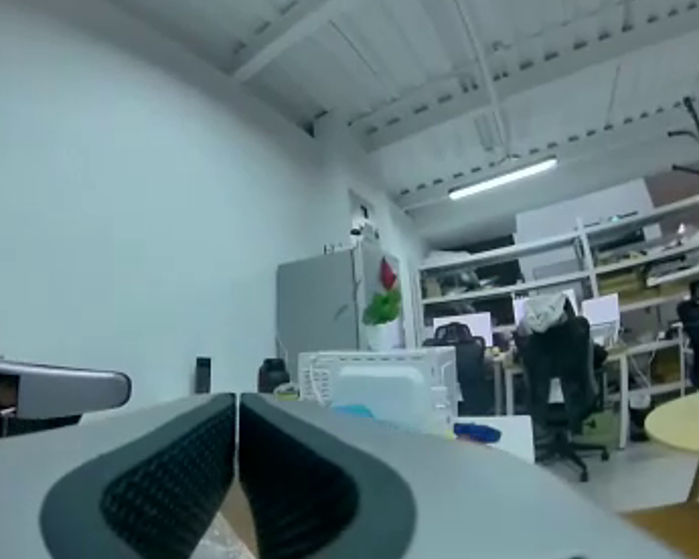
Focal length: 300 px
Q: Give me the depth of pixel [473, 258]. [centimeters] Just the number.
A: 323.6
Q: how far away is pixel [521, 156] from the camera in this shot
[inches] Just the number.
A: 119.4
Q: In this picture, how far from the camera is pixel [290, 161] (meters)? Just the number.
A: 1.897
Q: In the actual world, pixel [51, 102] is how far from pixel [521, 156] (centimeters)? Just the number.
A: 377.9
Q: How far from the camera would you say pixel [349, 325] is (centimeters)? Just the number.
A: 141.2
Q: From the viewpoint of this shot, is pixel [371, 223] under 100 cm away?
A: no
